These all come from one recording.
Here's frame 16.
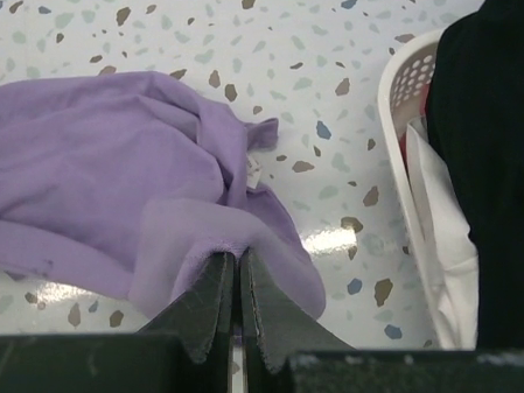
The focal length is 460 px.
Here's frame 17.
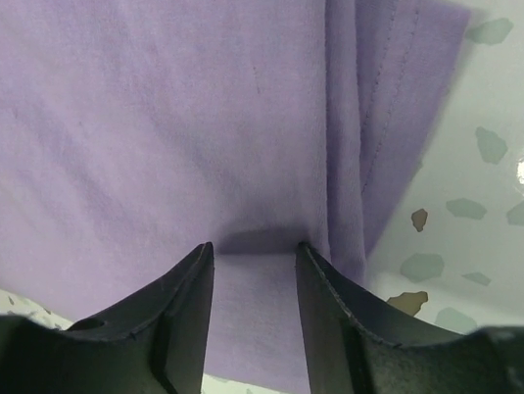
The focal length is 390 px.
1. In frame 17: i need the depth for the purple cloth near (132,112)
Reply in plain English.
By my estimate, the purple cloth near (132,112) is 5.4 inches from the camera.
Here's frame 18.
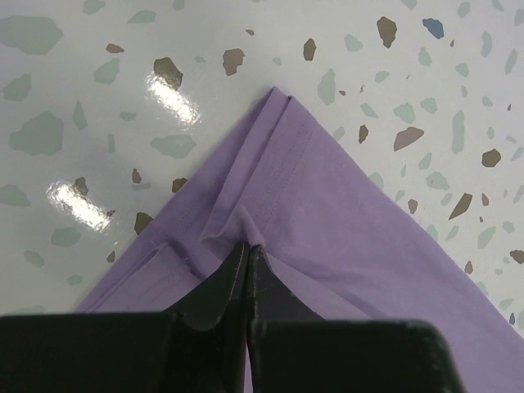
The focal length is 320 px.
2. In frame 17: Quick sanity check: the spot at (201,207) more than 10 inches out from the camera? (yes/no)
No
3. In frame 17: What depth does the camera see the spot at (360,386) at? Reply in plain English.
The spot at (360,386) appears at a camera distance of 2.3 inches.
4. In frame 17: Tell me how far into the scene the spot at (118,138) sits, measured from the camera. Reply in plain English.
Seen from the camera, the spot at (118,138) lies at a depth of 5.8 inches.
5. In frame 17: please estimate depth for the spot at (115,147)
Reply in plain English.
The picture puts the spot at (115,147) at a depth of 5.9 inches.
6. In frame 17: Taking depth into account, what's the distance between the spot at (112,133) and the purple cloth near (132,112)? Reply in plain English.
Measured in 3D, the distance from the spot at (112,133) to the purple cloth near (132,112) is 0.6 inches.
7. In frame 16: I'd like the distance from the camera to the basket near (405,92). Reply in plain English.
In camera coordinates, the basket near (405,92) has a depth of 17.3 inches.
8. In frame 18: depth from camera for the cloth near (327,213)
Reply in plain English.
By my estimate, the cloth near (327,213) is 8.7 inches from the camera.
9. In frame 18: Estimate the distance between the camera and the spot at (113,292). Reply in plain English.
The spot at (113,292) is at a depth of 7.3 inches.
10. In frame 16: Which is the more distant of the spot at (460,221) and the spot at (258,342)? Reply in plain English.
As for the spot at (460,221) and the spot at (258,342), the farther away is the spot at (460,221).
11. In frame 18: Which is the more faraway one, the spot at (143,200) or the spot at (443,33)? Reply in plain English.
Given the spot at (143,200) and the spot at (443,33), the farther one from the lens is the spot at (443,33).
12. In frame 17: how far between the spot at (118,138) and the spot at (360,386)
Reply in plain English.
Taking depth into account, the spot at (118,138) and the spot at (360,386) are 4.9 inches apart.
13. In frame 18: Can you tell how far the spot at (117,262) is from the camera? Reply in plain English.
The camera is separated from the spot at (117,262) by 7.3 inches.
